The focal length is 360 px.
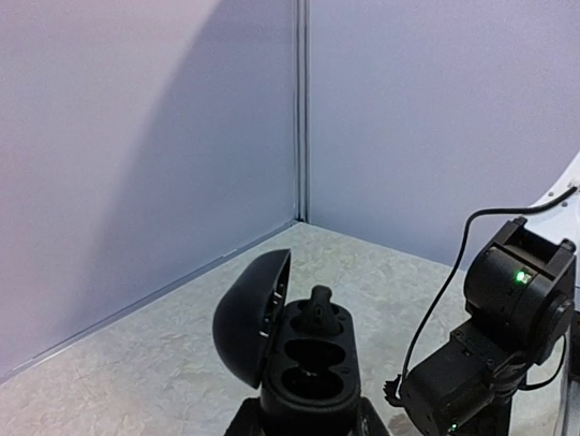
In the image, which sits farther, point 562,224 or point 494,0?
point 494,0

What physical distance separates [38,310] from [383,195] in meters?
0.792

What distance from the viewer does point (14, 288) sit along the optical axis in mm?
469

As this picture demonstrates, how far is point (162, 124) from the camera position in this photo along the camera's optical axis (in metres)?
0.644

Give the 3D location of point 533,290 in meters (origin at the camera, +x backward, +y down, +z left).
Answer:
(-0.201, 0.047, -0.160)

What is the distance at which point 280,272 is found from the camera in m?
0.102

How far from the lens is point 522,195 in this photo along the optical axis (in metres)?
0.667

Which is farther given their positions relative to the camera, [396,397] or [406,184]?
[406,184]

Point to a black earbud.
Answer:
(315, 303)

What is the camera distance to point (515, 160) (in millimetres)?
656

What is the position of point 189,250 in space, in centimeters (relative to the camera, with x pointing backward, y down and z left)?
(-76.7, 7.0, 21.8)

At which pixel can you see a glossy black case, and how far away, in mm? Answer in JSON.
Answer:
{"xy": [308, 379], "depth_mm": 80}

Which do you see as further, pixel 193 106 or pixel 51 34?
pixel 193 106

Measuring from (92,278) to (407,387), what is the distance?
565 millimetres

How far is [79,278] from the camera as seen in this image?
0.568 meters

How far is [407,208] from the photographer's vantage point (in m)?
0.856

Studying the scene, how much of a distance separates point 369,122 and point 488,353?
0.702 metres

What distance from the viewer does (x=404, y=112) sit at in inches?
30.84

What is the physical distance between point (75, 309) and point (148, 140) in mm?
336
